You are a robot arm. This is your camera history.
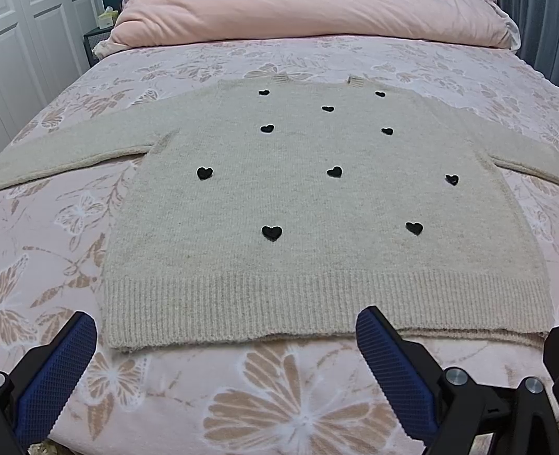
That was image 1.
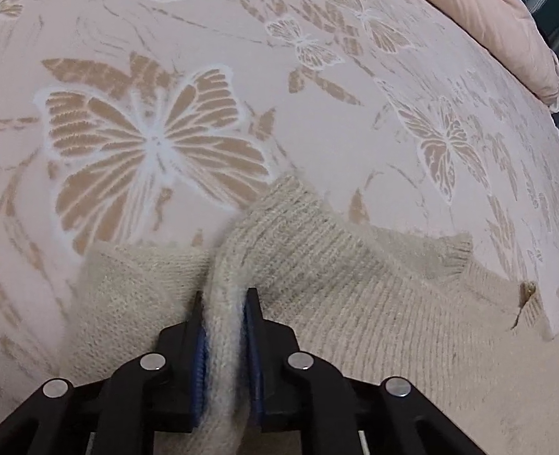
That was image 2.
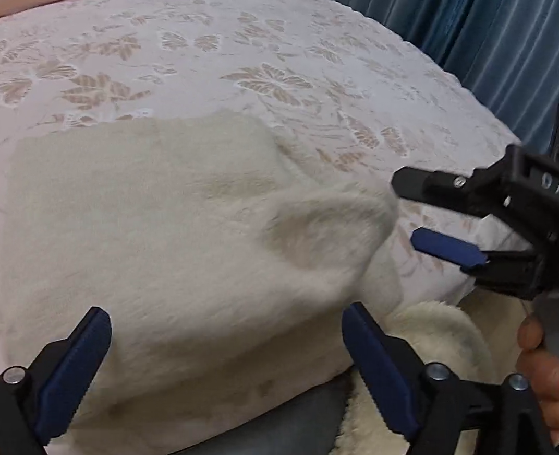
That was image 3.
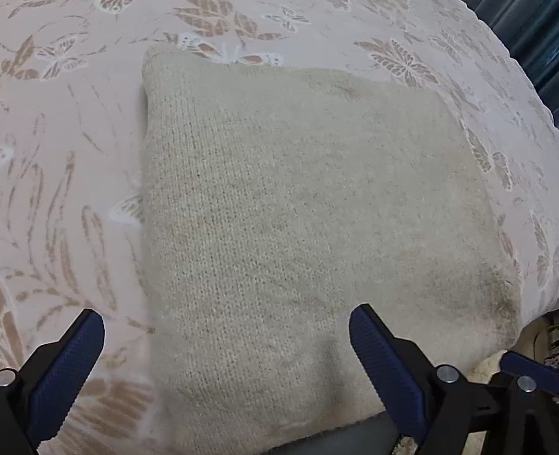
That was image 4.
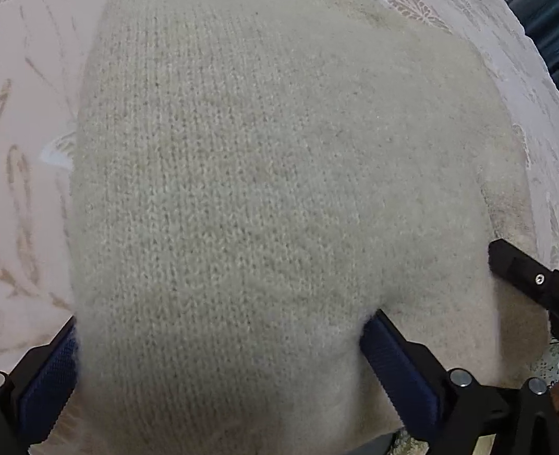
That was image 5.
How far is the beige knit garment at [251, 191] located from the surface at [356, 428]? It comes to 0.118 m.
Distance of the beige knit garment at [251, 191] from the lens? Estimated at 0.106 m.
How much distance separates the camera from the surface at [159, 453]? 0.084 m.
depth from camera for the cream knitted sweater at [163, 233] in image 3 Approximately 0.177 m.
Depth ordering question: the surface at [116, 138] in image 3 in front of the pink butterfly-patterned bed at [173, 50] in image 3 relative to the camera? Yes
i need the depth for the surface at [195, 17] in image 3 0.617 m.
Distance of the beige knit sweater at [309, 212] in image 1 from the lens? Close to 0.342 m.
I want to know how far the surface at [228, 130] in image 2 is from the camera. About 0.170 m from the camera.
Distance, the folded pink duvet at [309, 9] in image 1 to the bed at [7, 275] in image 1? Approximately 1.049 m.
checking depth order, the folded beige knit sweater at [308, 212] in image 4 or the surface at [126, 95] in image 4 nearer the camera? The nearer one is the folded beige knit sweater at [308, 212] in image 4.
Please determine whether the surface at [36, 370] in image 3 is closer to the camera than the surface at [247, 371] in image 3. Yes
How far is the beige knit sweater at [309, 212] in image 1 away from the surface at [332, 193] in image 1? About 0.043 m apart.
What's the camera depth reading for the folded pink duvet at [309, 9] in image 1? The depth is 0.858 m.
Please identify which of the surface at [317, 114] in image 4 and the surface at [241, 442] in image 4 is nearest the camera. I'd say the surface at [241, 442] in image 4.
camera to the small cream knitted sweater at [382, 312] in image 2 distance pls About 0.159 m from the camera.
